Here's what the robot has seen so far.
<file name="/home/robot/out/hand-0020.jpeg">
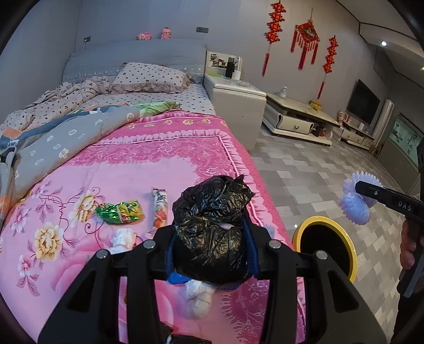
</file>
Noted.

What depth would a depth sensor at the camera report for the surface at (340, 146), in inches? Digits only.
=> 98.4
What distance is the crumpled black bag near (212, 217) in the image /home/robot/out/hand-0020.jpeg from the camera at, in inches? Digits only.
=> 3.8
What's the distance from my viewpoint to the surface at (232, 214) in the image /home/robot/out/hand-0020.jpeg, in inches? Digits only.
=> 3.9
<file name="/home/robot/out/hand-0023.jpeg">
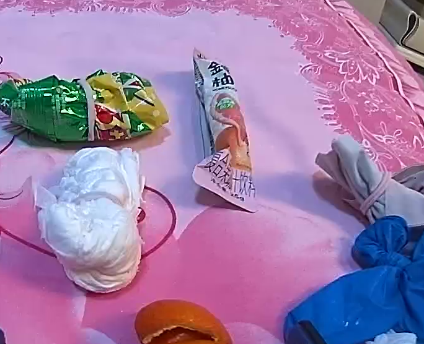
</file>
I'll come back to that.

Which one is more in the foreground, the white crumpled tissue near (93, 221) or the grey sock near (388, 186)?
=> white crumpled tissue
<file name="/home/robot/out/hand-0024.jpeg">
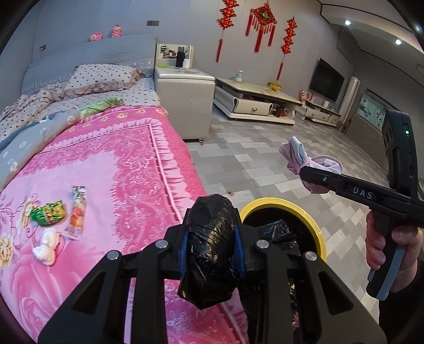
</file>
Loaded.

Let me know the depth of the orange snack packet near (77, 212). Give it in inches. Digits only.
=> 9.3
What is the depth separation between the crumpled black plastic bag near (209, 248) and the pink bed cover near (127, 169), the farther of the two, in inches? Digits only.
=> 11.0
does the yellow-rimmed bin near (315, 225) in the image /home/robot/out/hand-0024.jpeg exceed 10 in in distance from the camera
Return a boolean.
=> True
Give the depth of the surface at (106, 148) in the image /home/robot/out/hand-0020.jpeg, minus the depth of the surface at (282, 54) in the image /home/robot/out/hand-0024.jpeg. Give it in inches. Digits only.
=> -66.0
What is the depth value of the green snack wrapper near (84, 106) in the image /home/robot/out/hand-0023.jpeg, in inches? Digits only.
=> 8.1
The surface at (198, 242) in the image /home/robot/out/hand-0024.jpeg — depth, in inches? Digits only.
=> 3.3
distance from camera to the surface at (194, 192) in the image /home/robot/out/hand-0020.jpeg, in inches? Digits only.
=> 4.3
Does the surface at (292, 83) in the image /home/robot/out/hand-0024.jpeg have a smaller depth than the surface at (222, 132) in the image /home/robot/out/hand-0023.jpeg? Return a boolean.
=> False
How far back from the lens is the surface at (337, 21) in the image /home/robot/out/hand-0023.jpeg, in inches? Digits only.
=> 17.5
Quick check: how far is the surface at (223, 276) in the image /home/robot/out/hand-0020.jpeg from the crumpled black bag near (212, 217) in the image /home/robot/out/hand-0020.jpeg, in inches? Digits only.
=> 1.5
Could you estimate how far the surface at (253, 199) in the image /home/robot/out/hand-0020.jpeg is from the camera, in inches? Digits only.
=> 15.7
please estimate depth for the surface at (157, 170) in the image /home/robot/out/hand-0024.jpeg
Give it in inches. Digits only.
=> 14.8
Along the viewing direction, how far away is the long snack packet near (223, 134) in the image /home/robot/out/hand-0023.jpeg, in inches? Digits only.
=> 8.8
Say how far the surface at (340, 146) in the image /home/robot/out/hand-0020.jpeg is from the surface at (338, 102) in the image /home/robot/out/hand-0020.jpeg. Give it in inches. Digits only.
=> 37.8
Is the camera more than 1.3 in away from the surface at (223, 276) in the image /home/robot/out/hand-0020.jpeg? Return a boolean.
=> True
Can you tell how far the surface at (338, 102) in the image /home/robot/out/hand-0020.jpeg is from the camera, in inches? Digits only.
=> 95.3
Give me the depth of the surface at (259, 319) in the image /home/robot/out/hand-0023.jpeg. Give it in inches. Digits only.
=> 6.3
